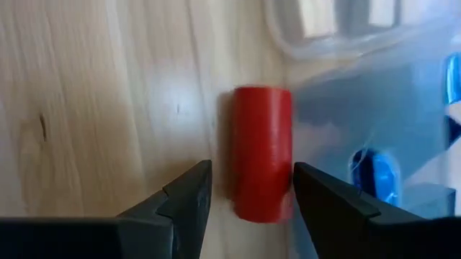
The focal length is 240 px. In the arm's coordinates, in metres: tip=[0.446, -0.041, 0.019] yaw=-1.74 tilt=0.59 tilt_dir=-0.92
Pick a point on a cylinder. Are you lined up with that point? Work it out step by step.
Cylinder: pixel (261, 117)
Spot straight below the gripper: (256, 170)
Offset right in the image ≈ -0.001 m
Offset up in the image ≈ 0.023 m
Image right, in the arm's axes = (cos(yaw), sin(yaw)) = (cos(-1.74), sin(-1.74)) = (-0.168, -0.986)
Image up, in the arm's axes = (-sin(yaw), cos(yaw)) = (0.986, -0.168)
Move = offset right × image right + offset up × image up = -0.001 × (-0.168, -0.986) + 0.023 × (0.986, -0.168) = (0.023, -0.003) m
New position = tip + move = (0.446, -0.041) + (0.023, -0.003) = (0.469, -0.044) m
Distance to move = √(0.023² + (-0.003)²) = 0.023 m
Lined up (within 0.02 m)? 0.023 ≥ 0.02, so no
